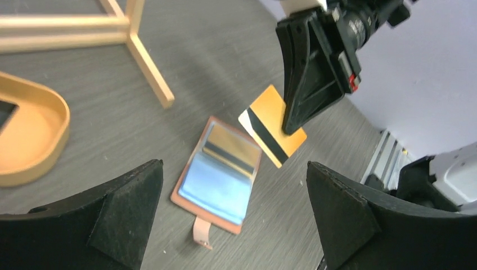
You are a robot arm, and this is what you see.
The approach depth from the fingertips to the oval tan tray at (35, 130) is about 3.7 inches.
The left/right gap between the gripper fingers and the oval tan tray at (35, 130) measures 8.7 inches to the left.
